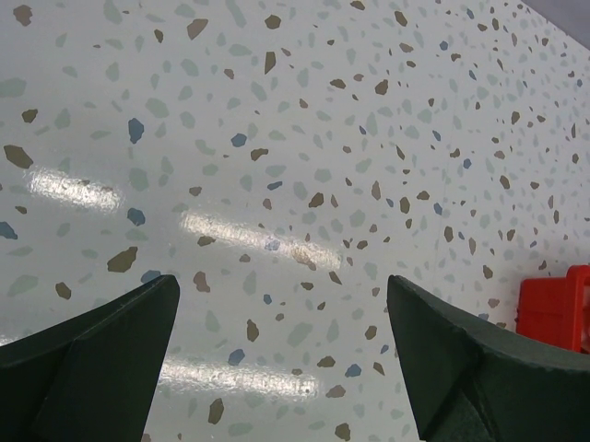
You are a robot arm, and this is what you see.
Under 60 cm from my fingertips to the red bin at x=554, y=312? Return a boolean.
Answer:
True
